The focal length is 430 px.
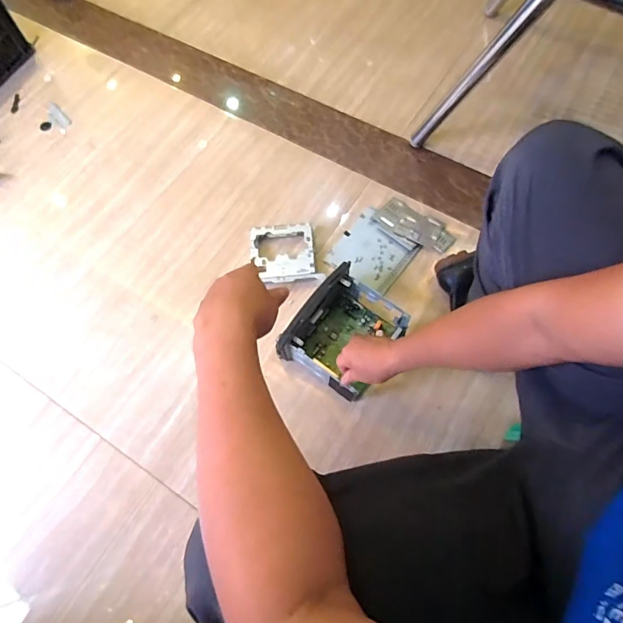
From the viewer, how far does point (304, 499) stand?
0.311 meters

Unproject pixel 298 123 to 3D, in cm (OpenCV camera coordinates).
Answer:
(-3.3, -49.6, 114.5)

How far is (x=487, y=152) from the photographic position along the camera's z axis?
1.095 metres

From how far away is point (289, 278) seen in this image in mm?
934

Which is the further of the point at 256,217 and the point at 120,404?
the point at 256,217

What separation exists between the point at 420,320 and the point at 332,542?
65.0 cm

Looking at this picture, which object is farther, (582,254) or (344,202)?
(344,202)

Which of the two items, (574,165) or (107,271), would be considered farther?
(107,271)

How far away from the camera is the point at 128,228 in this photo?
104.0 cm

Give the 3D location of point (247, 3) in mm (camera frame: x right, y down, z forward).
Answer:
(-204, -981, 1383)

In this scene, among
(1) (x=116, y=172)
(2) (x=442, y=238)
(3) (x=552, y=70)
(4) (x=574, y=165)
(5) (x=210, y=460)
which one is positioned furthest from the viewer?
(3) (x=552, y=70)

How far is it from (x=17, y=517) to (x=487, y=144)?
4.332 feet

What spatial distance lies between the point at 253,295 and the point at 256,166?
0.771m

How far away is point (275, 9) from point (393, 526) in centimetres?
155.1

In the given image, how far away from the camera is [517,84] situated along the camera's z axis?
1.221m

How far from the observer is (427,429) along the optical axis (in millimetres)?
837

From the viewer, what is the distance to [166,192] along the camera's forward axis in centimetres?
108.9

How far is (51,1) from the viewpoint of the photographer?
140.9cm

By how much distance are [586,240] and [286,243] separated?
0.642m

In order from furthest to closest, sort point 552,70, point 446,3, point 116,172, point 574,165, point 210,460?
point 446,3
point 552,70
point 116,172
point 574,165
point 210,460

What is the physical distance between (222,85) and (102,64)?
37.4cm

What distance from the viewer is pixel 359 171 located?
1070 millimetres

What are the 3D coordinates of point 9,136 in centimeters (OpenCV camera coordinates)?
(-80.6, -46.6, 116.0)
